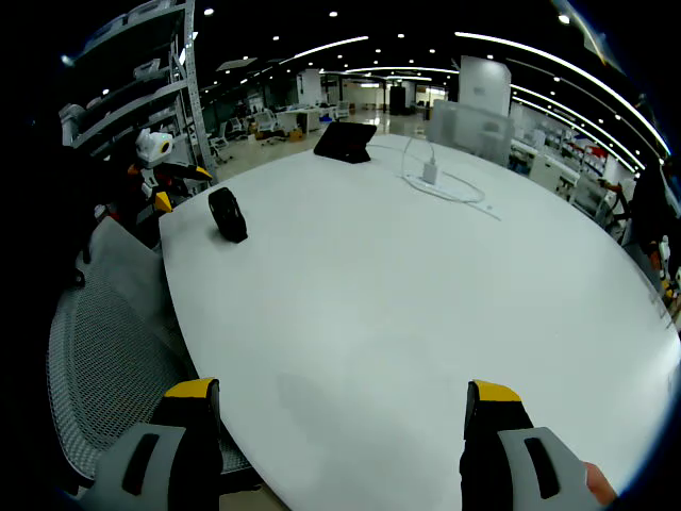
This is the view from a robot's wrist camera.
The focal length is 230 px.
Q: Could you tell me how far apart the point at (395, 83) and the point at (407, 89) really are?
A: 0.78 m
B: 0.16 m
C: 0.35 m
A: C
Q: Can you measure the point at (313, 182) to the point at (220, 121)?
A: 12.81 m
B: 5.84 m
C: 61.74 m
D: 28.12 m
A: B
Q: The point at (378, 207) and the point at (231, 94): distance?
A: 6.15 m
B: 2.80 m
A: A
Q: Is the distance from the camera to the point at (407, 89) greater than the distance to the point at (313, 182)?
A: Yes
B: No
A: A
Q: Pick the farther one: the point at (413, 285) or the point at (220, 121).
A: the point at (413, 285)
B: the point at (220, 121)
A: B
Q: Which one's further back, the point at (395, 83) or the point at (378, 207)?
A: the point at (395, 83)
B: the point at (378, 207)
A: A
